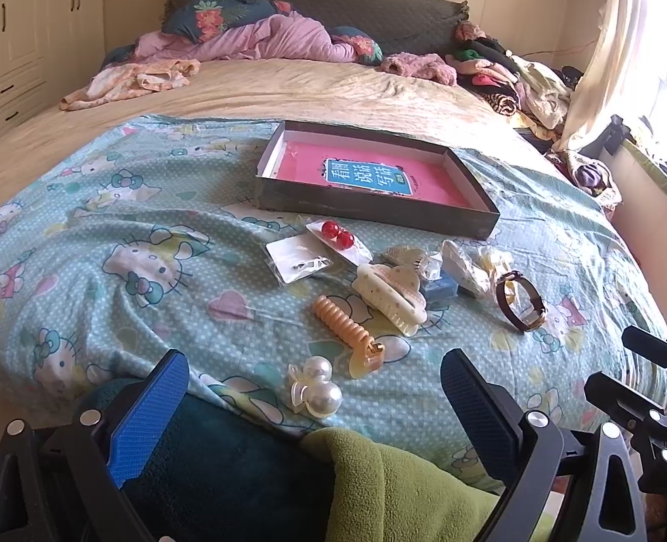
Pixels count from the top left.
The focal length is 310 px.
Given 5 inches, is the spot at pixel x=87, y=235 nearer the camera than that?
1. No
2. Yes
1
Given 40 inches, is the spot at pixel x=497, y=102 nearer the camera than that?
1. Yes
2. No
2
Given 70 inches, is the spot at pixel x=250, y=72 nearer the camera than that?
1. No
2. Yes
2
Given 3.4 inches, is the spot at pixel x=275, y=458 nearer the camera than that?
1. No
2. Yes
1
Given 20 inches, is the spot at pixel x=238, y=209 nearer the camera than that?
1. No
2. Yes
2
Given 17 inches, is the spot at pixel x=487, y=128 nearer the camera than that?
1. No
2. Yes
1
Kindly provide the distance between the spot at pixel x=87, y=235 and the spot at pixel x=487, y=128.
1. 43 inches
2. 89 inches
1
